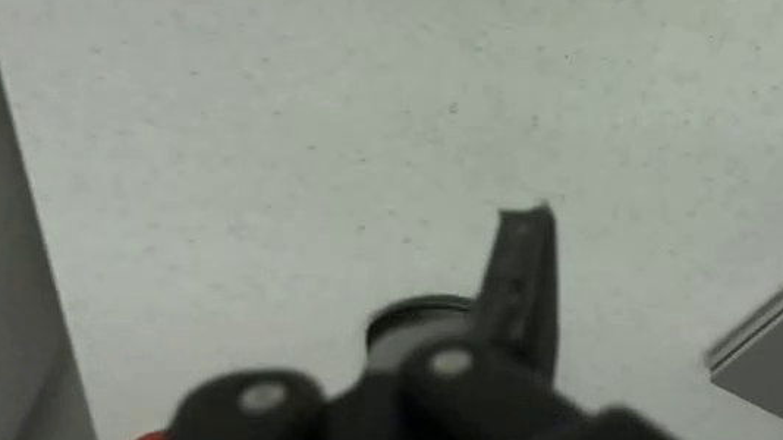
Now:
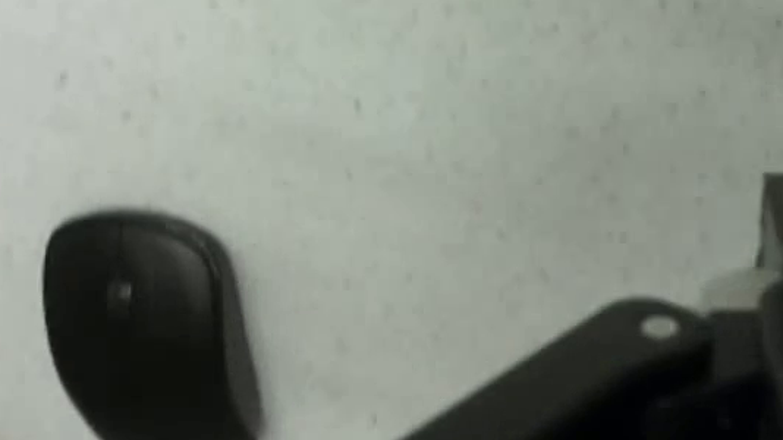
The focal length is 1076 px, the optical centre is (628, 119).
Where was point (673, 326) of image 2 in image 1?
on the gripper
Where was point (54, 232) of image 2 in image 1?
[366, 326]
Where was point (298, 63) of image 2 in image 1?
[520, 181]
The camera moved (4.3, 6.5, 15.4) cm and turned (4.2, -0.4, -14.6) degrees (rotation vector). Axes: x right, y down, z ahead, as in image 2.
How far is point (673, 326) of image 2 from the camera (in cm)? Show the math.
In image 1: it moves with the camera, so can't triangulate
Estimated depth ≈ 12.0 cm
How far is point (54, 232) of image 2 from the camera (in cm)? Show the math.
In image 1: (366, 326)
Lens distortion: small
Without the rotation = (366, 326) rotated by (-4.2, 0.4, 14.6) degrees = (316, 334)
Disparity in x = 316 − 54 = 262 px
Pixels from centre = 316 − 628 = -312 px
Depth = (focal length × move right − pixels from centre × move ahead) / disparity = (1076 × 4.3 − (-312) × 15.4) / 262 = (4626.8 − (-4804.8)) / 262 = 9431.6 / 262 = 36.0 cm
